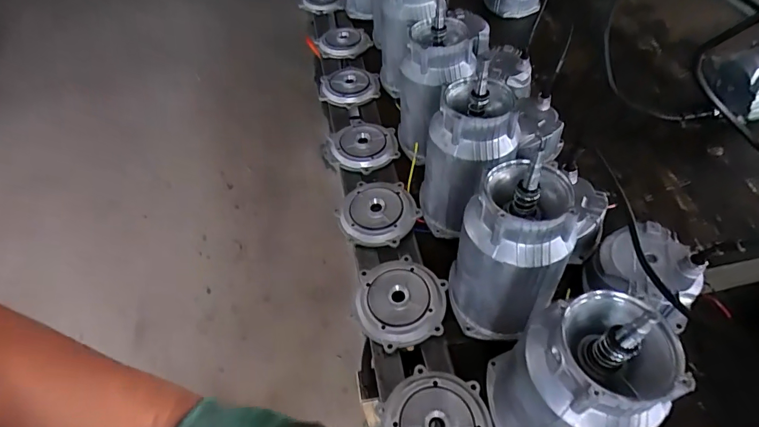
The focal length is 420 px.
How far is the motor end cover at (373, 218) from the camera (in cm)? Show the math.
Endpoints: (338, 216), (419, 216)
Actual span: about 13.0 cm
Span in pixels = 419 - 338 = 81 px
Depth = focal length * actual span / span in pixels = 420 * 13.0 / 81 = 67.4 cm
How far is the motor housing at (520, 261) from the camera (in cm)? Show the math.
Endpoints: (535, 161), (492, 340)
Actual span: about 21.6 cm
Span in pixels = sqrt((535 - 492)^2 + (340 - 161)^2) = 184 px
Depth = focal length * actual span / span in pixels = 420 * 21.6 / 184 = 49.3 cm
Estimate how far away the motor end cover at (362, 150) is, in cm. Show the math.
Endpoints: (324, 147), (398, 146)
Actual span: about 13.7 cm
Span in pixels = sqrt((398 - 324)^2 + (147 - 146)^2) = 74 px
Depth = focal length * actual span / span in pixels = 420 * 13.7 / 74 = 77.8 cm
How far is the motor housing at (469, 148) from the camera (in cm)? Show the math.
Endpoints: (473, 76), (449, 238)
Actual span: about 22.8 cm
Span in pixels = sqrt((473 - 449)^2 + (238 - 76)^2) = 164 px
Depth = focal length * actual span / span in pixels = 420 * 22.8 / 164 = 58.4 cm
